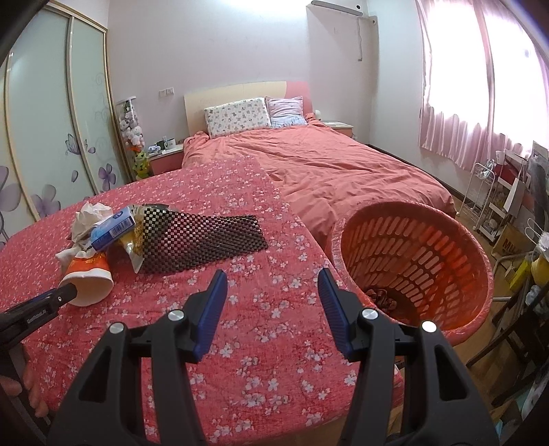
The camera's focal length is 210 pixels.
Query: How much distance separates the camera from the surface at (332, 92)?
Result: 93.4in
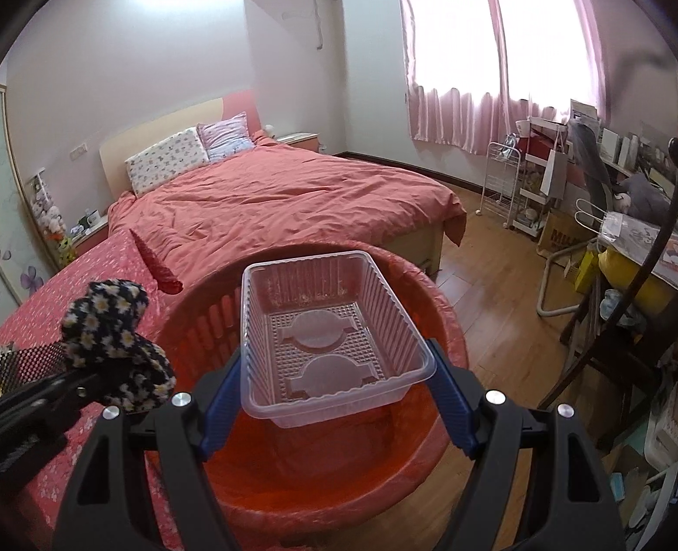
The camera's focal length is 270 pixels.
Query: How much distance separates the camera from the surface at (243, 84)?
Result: 77.1in
